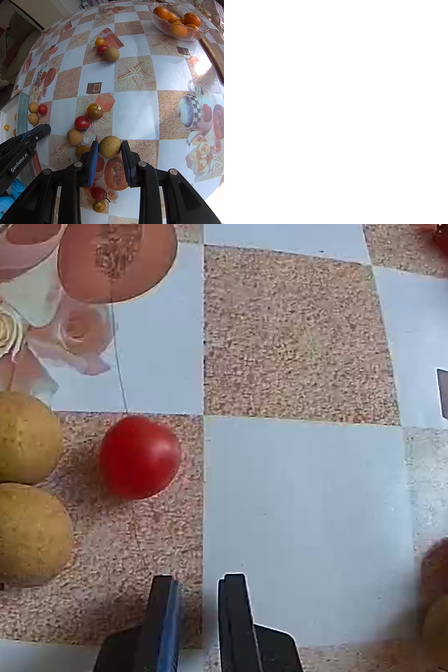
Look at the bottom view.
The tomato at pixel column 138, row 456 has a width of 21 millimetres.
